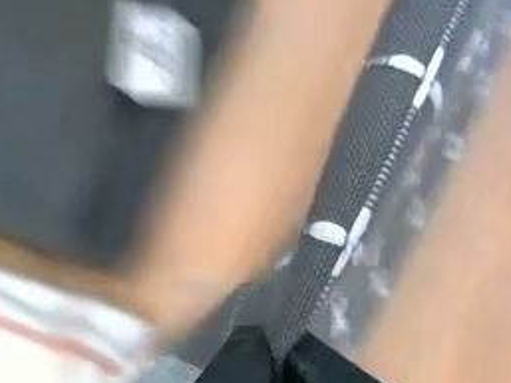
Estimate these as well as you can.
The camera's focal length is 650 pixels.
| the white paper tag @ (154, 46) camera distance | 36.8 cm |
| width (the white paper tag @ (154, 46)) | 5.1 cm |
